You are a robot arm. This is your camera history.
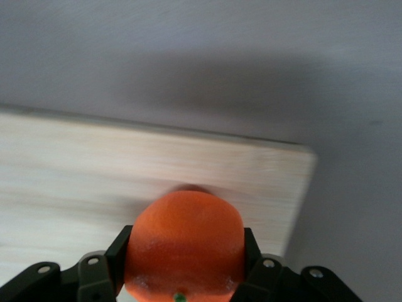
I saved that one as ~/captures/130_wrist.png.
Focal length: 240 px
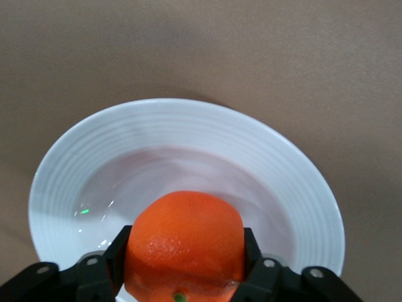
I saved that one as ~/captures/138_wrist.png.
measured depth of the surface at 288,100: 6 inches
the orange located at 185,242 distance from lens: 5 inches
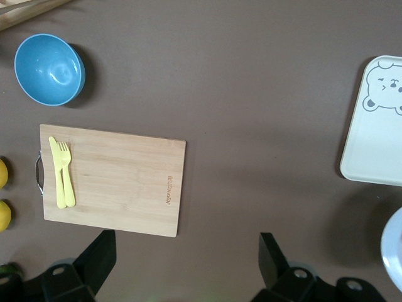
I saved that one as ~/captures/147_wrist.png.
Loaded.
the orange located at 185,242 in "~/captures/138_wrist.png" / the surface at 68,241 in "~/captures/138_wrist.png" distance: 5 inches
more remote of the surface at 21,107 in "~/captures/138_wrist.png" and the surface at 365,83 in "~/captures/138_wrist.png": the surface at 21,107 in "~/captures/138_wrist.png"
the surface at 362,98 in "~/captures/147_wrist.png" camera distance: 20 inches
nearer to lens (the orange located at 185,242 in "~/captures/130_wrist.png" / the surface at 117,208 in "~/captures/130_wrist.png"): the orange located at 185,242 in "~/captures/130_wrist.png"
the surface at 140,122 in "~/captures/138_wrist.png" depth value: 5 inches
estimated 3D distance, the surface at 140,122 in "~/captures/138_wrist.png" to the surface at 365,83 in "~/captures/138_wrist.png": 5 inches
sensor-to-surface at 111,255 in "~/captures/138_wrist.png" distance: 5 inches
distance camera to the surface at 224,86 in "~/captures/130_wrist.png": 6 inches
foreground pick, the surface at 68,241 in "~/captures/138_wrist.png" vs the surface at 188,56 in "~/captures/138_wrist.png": the surface at 188,56 in "~/captures/138_wrist.png"
